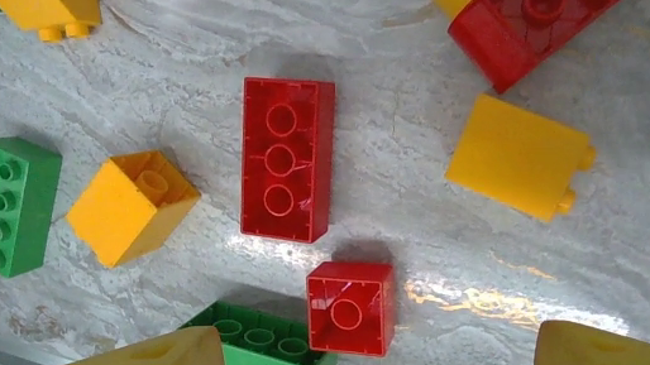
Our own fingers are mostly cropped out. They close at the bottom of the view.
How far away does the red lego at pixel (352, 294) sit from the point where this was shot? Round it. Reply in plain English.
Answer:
Measured from the camera, the red lego at pixel (352, 294) is 8 in away.
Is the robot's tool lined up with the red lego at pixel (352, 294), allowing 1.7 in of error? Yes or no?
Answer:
no
